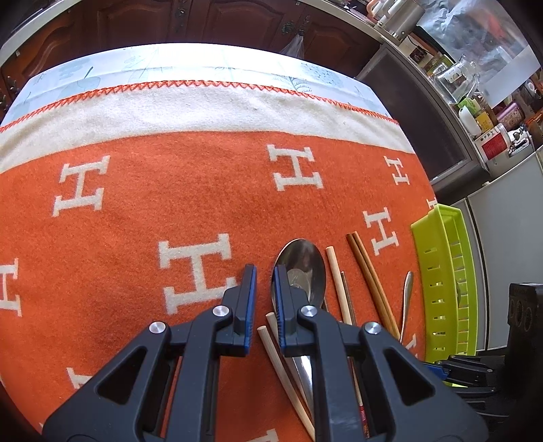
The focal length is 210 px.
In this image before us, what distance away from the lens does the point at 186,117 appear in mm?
157

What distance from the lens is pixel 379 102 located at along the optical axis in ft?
1.128

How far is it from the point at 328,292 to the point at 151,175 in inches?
6.04

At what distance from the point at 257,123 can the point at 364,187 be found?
126 mm

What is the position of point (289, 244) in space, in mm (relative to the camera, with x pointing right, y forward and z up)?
(16, 142, -21)

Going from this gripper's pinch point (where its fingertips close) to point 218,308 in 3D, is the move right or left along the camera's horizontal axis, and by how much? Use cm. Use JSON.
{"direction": "left", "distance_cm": 2.0}

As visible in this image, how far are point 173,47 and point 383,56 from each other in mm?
841

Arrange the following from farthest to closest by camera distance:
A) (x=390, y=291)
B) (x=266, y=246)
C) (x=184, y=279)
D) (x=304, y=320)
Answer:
1. (x=390, y=291)
2. (x=266, y=246)
3. (x=184, y=279)
4. (x=304, y=320)

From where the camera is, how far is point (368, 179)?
20.9cm

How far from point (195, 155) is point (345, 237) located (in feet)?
0.450

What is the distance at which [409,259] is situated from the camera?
0.191 metres

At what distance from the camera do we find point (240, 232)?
13.8 cm

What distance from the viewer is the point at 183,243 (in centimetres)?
12.2

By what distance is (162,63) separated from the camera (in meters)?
0.178

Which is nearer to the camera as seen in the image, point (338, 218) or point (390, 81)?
point (338, 218)

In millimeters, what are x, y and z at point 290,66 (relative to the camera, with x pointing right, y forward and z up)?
(38, 260, 225)

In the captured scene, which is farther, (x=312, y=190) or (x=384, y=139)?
(x=384, y=139)

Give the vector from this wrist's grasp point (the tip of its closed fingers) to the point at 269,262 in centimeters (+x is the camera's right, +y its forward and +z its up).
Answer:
(0.3, 0.6, 0.2)

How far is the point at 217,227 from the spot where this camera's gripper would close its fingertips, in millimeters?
40

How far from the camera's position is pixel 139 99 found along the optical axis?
0.147m

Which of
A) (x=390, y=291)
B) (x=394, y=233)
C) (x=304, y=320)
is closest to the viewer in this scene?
(x=304, y=320)

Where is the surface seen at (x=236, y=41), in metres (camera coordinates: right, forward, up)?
(-0.104, 0.539, 0.595)

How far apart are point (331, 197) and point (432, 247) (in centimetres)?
14.2

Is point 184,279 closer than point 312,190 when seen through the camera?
Yes

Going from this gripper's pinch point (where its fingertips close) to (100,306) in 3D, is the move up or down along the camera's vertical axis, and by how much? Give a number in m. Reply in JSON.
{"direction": "down", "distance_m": 0.021}

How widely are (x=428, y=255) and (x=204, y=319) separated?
0.240 m

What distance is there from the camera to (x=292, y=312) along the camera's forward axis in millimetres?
76
